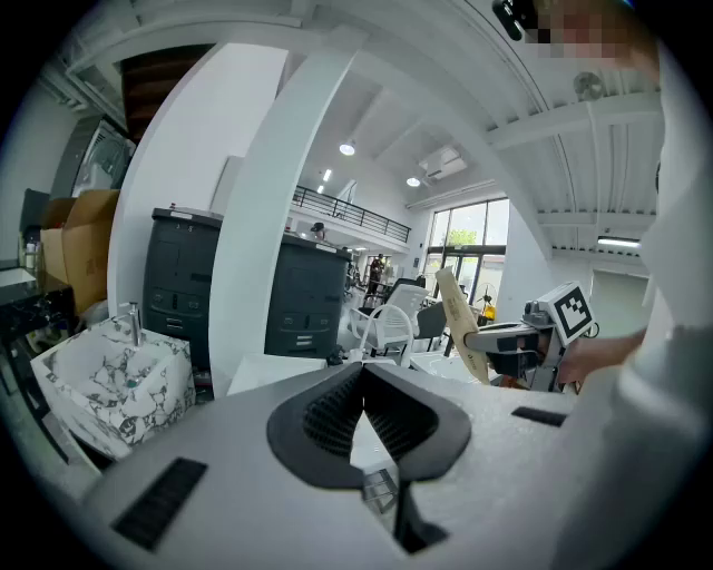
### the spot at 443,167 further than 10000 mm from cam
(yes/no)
No.

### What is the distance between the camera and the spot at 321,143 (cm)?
469.9 cm.

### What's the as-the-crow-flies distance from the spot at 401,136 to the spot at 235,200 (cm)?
553.7 cm.

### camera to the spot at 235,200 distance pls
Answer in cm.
48.2 cm.

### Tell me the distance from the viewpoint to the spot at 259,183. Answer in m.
0.502 m.

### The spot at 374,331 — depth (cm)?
127.2 cm.

